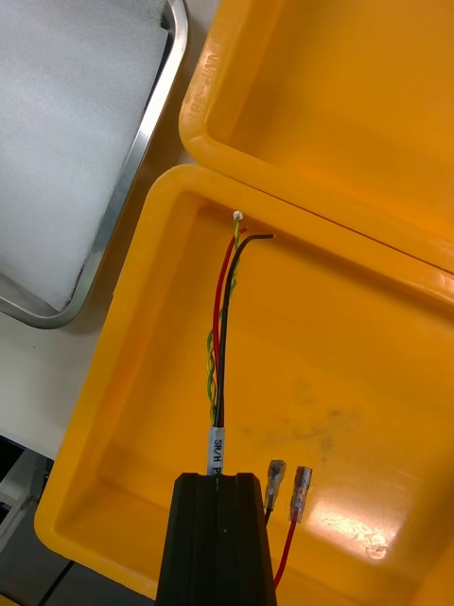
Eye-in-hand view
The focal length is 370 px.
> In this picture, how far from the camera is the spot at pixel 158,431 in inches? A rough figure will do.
About 13 inches.
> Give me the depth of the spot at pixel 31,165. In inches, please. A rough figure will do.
Roughly 11 inches from the viewpoint.
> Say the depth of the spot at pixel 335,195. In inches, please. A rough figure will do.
I'd say 8 inches.
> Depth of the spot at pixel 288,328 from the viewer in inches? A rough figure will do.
About 11 inches from the camera.
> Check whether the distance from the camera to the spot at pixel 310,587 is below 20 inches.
yep
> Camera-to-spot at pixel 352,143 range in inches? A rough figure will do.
Roughly 10 inches from the viewpoint.
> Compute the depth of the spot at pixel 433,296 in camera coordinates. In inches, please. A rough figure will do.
8 inches or so.
